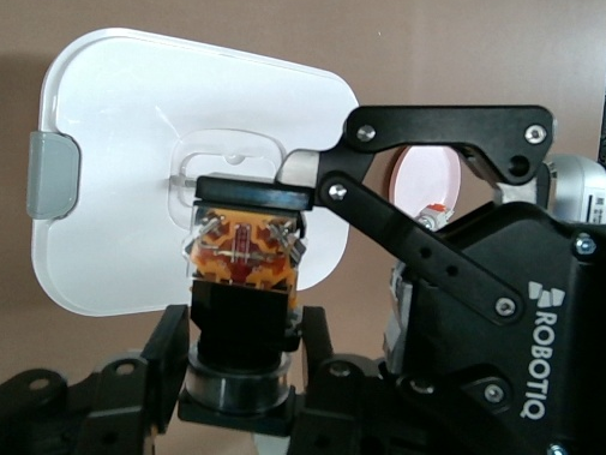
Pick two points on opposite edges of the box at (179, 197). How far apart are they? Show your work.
True span ≈ 23.7 cm
Opposite edges: (157, 310), (210, 45)
Apparent span = √((210 − 157)² + (310 − 45)²) = 270 px
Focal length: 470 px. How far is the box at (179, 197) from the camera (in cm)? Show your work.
Depth = focal length × true span ÷ apparent span = 470 × 23.7 ÷ 270 = 41.3 cm
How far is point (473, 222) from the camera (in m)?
0.141
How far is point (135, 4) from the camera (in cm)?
50.7
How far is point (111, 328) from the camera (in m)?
0.546
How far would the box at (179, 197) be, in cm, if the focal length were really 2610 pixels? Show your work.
Depth = focal length × true span ÷ apparent span = 2610 × 23.7 ÷ 270 = 229.1 cm
